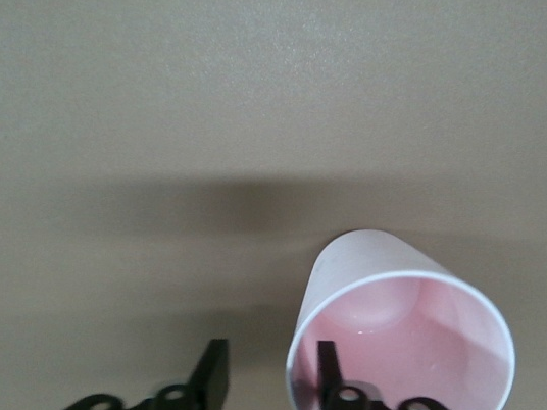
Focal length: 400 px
- Find the scale and give the pixel.
= Not in this picture.
- At which pixel can you see the cup, and how far away, in centimeters?
= (x=416, y=321), 18.9 centimeters
- Depth to the point at (x=261, y=46), please. Measure in centimeters. Digits only.
= 18.6
